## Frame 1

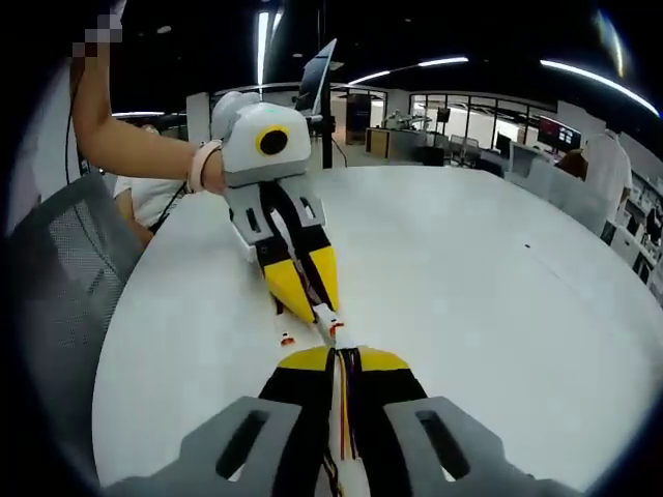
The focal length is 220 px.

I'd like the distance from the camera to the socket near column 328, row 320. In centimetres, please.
The distance from the camera to the socket near column 328, row 320 is 15 centimetres.
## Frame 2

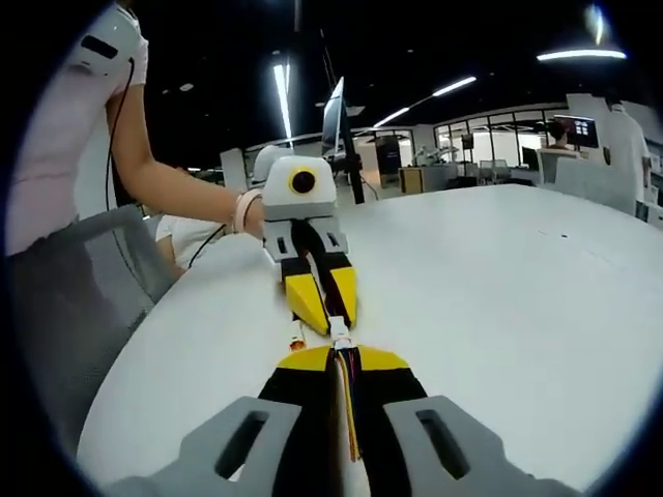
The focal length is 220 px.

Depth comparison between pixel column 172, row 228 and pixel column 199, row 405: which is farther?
Comparing how far pixel column 172, row 228 and pixel column 199, row 405 are from the camera, the farther is pixel column 172, row 228.
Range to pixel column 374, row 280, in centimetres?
From the lens, pixel column 374, row 280 is about 21 centimetres away.
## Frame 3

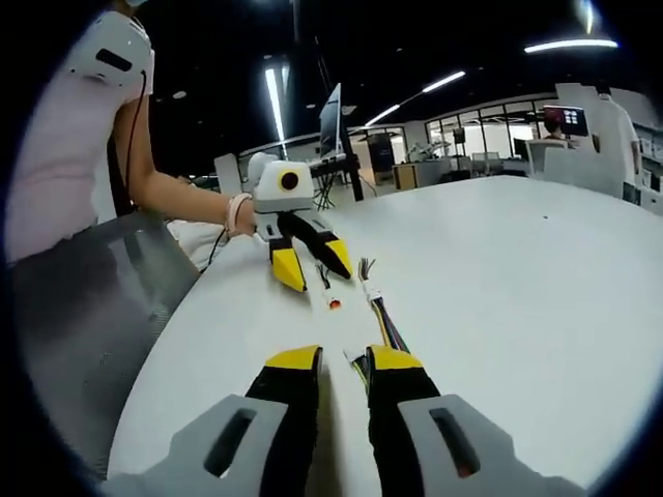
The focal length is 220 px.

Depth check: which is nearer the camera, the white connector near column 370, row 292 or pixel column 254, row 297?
Out of the white connector near column 370, row 292 and pixel column 254, row 297, closest to the camera is the white connector near column 370, row 292.
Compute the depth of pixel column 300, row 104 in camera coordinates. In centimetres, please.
Looking through the camera, pixel column 300, row 104 is about 406 centimetres away.
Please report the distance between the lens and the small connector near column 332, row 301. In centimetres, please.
The small connector near column 332, row 301 is at a depth of 19 centimetres.
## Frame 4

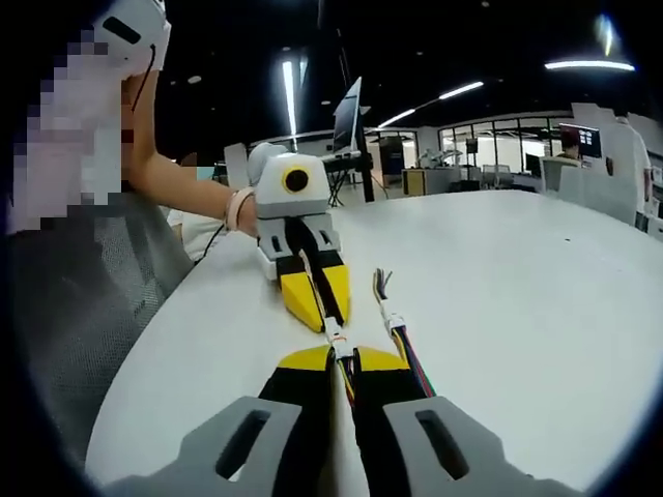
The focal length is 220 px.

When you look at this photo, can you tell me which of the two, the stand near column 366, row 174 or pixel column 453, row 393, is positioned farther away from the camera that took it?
Seen from the camera, of the stand near column 366, row 174 and pixel column 453, row 393 the further one is the stand near column 366, row 174.
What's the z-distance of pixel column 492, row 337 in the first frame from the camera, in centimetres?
Pixel column 492, row 337 in the first frame sits 14 centimetres from the camera.
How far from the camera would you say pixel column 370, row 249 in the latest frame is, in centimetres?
Pixel column 370, row 249 in the latest frame is at a depth of 29 centimetres.
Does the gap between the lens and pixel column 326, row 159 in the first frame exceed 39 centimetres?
yep
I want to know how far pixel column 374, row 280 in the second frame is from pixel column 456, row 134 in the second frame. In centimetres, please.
A straight line from pixel column 374, row 280 in the second frame to pixel column 456, row 134 in the second frame would be 683 centimetres long.
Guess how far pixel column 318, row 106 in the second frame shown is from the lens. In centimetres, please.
Measured from the camera, pixel column 318, row 106 in the second frame shown is 434 centimetres away.
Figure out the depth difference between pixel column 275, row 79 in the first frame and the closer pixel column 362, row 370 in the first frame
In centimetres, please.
The camera's distance to pixel column 275, row 79 in the first frame is greater than its distance to pixel column 362, row 370 in the first frame by 424 centimetres.
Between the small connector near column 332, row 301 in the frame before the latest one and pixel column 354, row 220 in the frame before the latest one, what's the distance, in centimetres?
The 3D distance between the small connector near column 332, row 301 in the frame before the latest one and pixel column 354, row 220 in the frame before the latest one comes to 30 centimetres.
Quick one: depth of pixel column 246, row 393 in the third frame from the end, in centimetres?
Measured from the camera, pixel column 246, row 393 in the third frame from the end is 10 centimetres away.
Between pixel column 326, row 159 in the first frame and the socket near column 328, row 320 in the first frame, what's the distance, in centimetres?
Taking depth into account, pixel column 326, row 159 in the first frame and the socket near column 328, row 320 in the first frame are 70 centimetres apart.
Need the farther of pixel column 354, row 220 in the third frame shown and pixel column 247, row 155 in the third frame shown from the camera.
Comparing pixel column 247, row 155 in the third frame shown and pixel column 354, row 220 in the third frame shown, the more distant object is pixel column 247, row 155 in the third frame shown.
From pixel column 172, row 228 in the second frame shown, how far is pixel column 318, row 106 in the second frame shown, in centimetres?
Measured in 3D, the distance from pixel column 172, row 228 in the second frame shown to pixel column 318, row 106 in the second frame shown is 494 centimetres.
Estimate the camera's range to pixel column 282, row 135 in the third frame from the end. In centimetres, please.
Seen from the camera, pixel column 282, row 135 in the third frame from the end lies at a depth of 535 centimetres.
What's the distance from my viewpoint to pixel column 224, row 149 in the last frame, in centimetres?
Pixel column 224, row 149 in the last frame sits 502 centimetres from the camera.
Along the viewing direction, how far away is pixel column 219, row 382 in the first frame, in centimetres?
Measured from the camera, pixel column 219, row 382 in the first frame is 12 centimetres away.
